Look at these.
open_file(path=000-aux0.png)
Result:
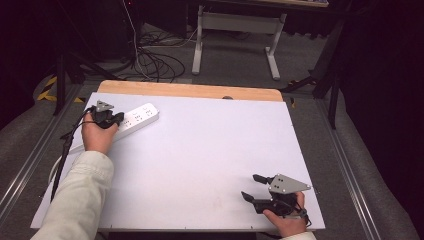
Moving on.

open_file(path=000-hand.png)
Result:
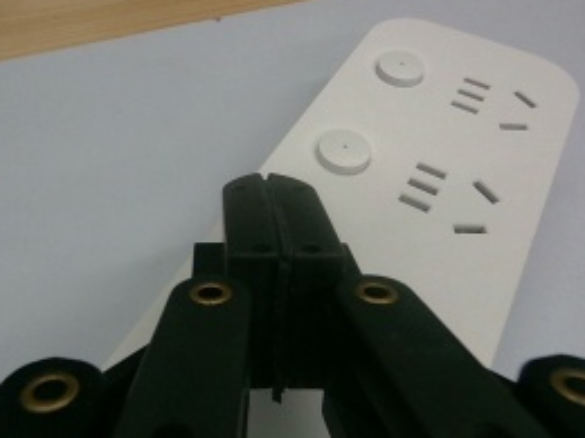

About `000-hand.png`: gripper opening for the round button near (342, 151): 0.6 inches.
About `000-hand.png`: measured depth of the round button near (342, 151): 5.1 inches.
